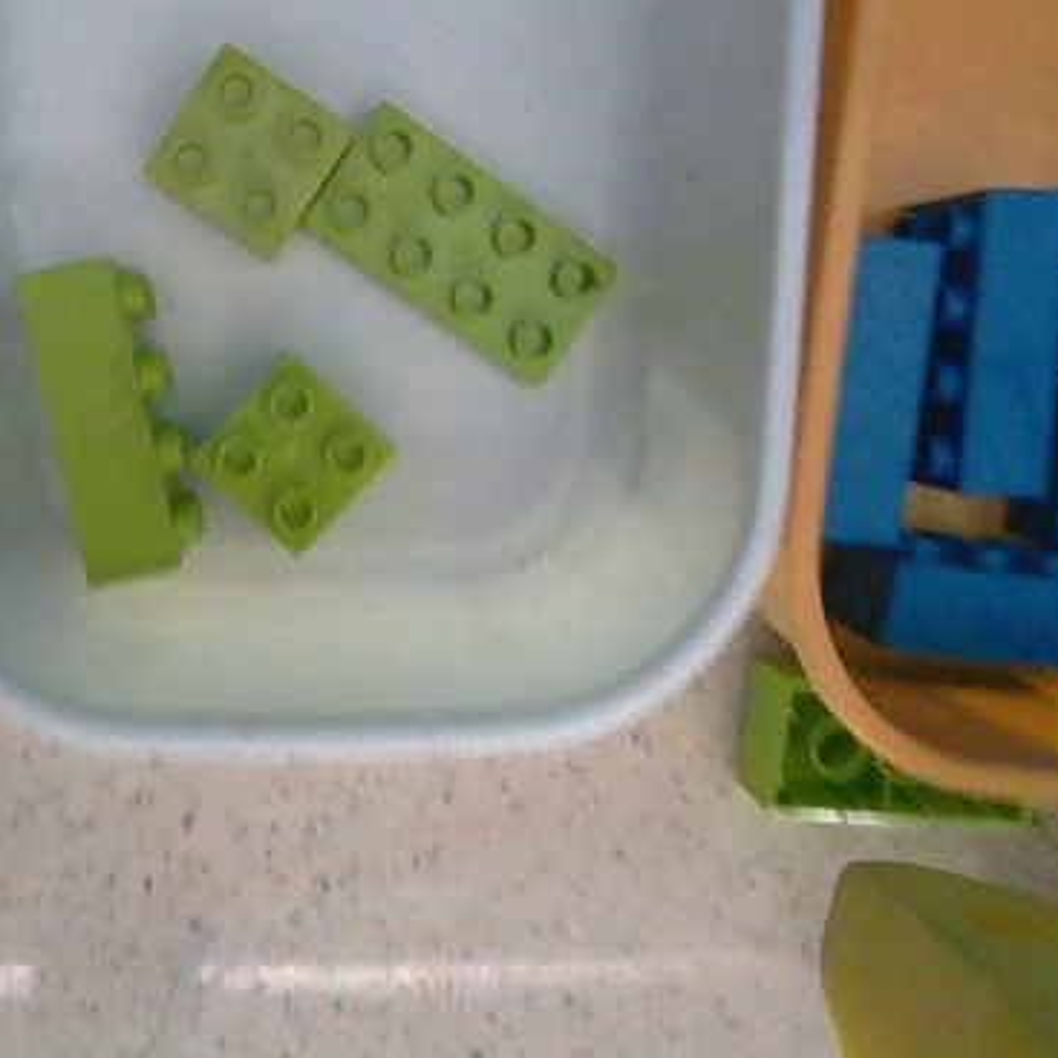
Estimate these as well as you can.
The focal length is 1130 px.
The small lime green lego at x=122, y=459 would end up on which side, left or right, if the picture were turned through 180°?
right
If the aim is to nudge the lime green brick at x=405, y=209 so it ends up nearer the small lime green lego at x=122, y=459, should the gripper contact the lime green brick at x=405, y=209 on its right or left side from the camera's perspective?
right
